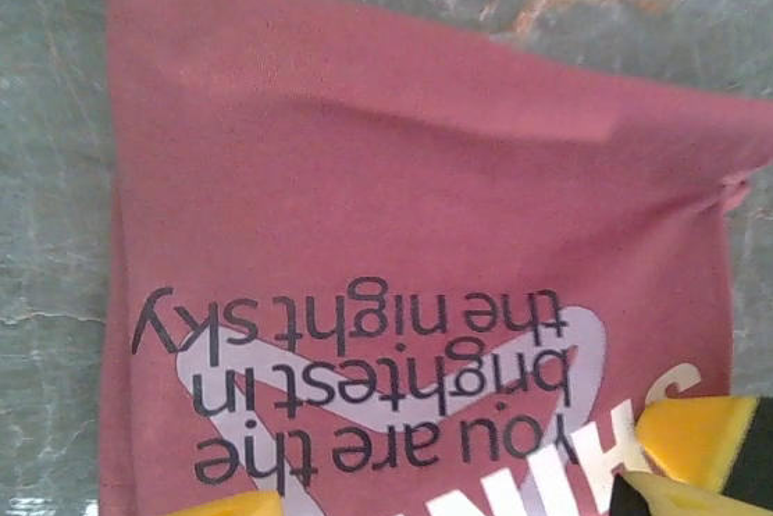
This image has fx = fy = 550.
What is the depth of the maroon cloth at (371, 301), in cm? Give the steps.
True size ≈ 22.2 cm
Edge pixels: (113, 236), (726, 391)
Size in the image = √((726 - 113)² + (391 - 236)²) = 632 px
Depth = focal length × true size / size in the image = 550 × 22.2 / 632 = 19.3 cm
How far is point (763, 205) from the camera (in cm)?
27.8
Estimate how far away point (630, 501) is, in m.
0.08
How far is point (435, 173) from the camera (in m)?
0.19
